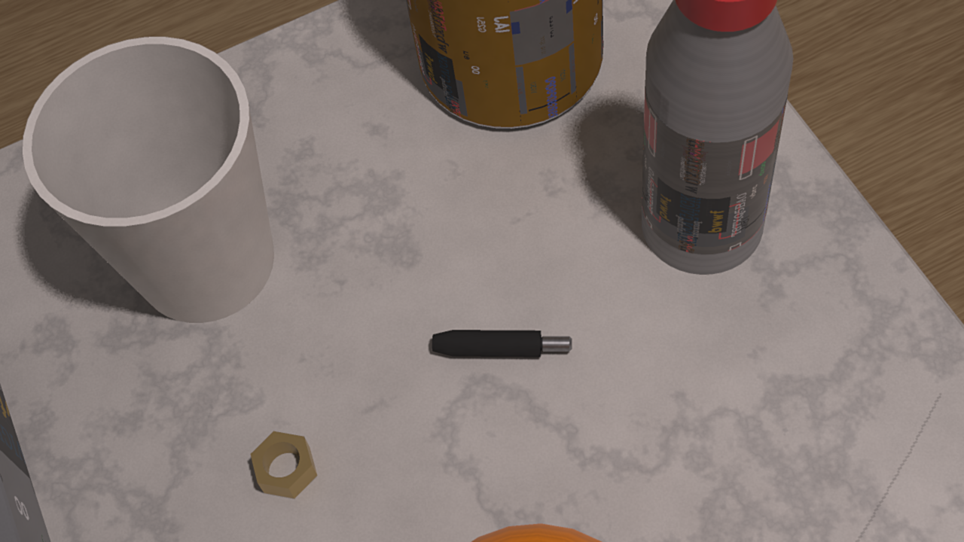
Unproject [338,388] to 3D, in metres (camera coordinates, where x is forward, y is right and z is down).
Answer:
(0.494, -0.051, 0.042)

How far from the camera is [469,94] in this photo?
52.3 centimetres

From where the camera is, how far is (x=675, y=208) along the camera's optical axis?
47.1cm

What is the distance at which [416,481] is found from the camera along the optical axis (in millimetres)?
474

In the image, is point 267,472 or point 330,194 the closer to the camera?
point 267,472

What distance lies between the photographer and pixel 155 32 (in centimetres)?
136.7

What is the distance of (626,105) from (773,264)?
0.09 meters

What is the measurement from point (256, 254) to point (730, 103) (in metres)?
0.18

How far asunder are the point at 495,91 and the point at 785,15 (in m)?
0.86

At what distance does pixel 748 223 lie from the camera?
1.573 feet

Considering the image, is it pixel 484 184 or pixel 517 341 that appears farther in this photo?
pixel 484 184

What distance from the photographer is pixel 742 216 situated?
473 millimetres

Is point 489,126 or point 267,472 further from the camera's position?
point 489,126

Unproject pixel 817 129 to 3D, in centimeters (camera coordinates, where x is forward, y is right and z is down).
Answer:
(124.5, 30.2, -12.8)

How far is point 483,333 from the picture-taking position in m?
0.49

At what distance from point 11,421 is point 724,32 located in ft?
0.94

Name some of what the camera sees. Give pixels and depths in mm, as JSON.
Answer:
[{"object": "plug", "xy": [498, 343], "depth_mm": 487}]

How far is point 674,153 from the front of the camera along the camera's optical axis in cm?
44.4
